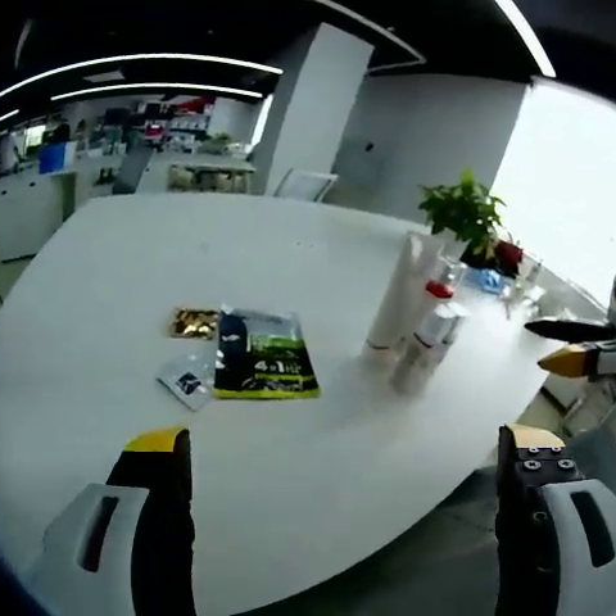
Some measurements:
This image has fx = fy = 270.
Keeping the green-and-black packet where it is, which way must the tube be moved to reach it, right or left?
Left.
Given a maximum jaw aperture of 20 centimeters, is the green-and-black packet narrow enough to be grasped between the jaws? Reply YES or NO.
YES.
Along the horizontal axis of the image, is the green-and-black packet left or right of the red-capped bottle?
Left.
